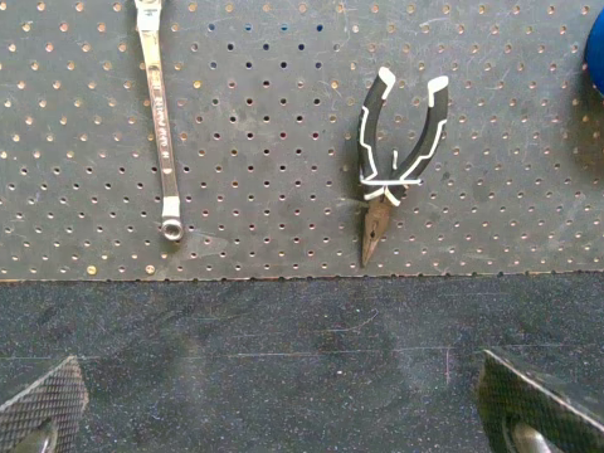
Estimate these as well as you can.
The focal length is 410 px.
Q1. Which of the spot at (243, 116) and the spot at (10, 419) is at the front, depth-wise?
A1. spot at (10, 419)

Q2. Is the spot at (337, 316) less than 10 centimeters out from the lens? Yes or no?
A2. No

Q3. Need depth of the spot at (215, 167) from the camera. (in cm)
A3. 32.7

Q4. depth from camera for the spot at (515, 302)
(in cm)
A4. 36.3

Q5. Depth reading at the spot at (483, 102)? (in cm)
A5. 32.9

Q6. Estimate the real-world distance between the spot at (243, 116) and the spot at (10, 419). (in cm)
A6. 27.0

